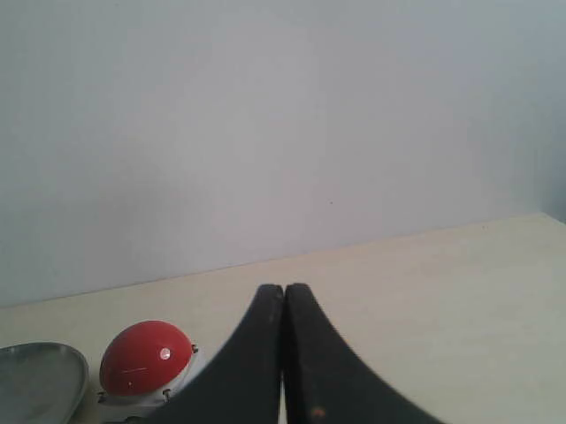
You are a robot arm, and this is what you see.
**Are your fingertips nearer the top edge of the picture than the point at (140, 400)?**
Yes.

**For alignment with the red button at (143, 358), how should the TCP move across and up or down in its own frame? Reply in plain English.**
It's 129mm left and 221mm down.

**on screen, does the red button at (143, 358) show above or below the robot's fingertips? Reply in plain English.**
The red button at (143, 358) appears below the robot's fingertips in the image.

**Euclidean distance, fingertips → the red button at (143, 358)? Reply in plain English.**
351mm.

